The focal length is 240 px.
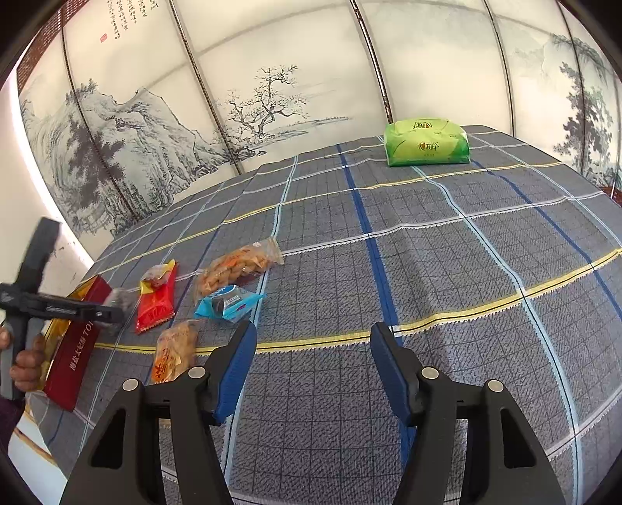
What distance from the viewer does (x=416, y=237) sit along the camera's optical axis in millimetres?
202

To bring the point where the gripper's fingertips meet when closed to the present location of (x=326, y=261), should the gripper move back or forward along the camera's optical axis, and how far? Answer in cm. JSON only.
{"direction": "forward", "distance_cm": 8.7}

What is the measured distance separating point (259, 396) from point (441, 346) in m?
0.117

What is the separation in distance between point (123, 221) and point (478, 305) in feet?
3.708

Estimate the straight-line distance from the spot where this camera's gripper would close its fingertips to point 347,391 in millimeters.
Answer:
42

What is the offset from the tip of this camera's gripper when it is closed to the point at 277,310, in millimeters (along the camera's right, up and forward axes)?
(-29, -2, 59)

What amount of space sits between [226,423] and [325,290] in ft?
0.404

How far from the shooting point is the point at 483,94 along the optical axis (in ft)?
1.544

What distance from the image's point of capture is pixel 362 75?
19.66 inches

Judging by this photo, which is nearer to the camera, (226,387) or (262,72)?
(226,387)

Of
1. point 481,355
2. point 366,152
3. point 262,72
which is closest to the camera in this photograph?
point 481,355

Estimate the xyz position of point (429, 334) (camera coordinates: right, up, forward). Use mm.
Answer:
(73, -44, 131)

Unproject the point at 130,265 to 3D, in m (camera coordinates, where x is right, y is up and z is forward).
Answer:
(-0.374, -0.004, 0.389)

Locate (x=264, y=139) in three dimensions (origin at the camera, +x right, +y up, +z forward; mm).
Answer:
(-145, 376, 645)

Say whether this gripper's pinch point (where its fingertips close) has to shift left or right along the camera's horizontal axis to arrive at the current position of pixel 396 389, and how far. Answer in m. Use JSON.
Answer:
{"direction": "right", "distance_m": 0.028}

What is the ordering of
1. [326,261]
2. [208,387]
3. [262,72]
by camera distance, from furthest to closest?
[262,72]
[326,261]
[208,387]

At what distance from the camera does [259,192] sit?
416 mm

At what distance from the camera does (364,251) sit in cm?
21.0

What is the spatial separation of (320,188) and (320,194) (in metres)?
0.026

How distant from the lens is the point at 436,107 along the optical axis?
530 millimetres

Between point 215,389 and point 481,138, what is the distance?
58.6 cm

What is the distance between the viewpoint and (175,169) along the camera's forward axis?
2.236 feet

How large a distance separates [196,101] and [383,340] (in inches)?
31.49

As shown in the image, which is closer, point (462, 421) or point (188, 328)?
point (462, 421)

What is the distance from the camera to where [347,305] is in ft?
0.563

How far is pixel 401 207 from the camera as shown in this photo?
247mm

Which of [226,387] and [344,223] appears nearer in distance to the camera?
[226,387]
